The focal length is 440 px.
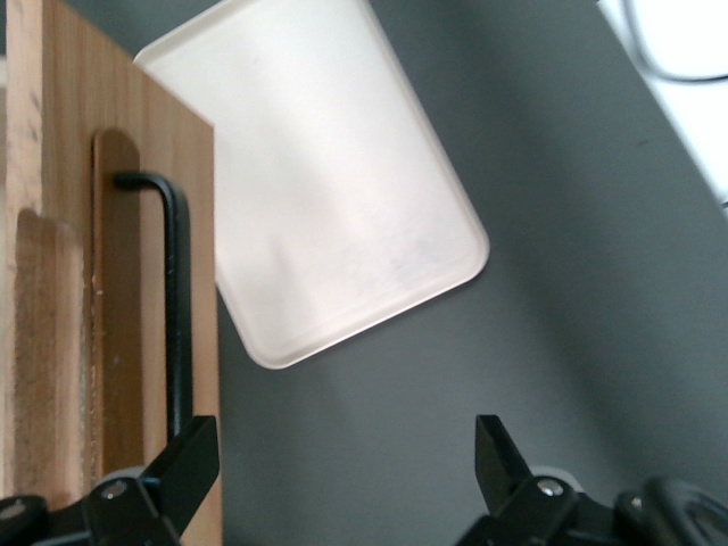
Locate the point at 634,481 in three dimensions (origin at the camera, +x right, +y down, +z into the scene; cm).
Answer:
(26.3, 20.6, 43.0)

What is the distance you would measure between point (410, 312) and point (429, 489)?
18.5 centimetres

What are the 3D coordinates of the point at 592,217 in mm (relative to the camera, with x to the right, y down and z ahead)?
(227, -57, 443)

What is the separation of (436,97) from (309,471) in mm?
421

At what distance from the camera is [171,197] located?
0.22 meters

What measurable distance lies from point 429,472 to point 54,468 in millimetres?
364

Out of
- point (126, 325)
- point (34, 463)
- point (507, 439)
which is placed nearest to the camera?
point (507, 439)

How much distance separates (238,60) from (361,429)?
1.404 feet

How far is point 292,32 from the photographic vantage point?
1.585 feet

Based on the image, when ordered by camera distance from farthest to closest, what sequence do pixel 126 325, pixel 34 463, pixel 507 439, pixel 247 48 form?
pixel 247 48, pixel 126 325, pixel 34 463, pixel 507 439

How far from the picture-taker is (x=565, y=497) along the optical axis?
3.63 inches

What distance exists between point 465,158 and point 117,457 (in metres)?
0.40

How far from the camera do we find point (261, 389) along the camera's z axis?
476 millimetres

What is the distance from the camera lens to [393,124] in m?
0.47

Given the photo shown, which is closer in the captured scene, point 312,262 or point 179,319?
point 179,319

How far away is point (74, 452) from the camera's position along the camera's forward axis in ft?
0.57

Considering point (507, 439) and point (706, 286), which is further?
point (706, 286)

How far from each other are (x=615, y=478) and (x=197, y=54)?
63.6 centimetres

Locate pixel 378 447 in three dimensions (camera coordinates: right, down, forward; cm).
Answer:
(1.0, 18.3, 46.0)

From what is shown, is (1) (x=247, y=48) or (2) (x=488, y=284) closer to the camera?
(2) (x=488, y=284)

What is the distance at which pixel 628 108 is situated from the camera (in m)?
0.44

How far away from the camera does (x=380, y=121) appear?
18.52 inches

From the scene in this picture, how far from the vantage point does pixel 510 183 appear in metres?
0.45
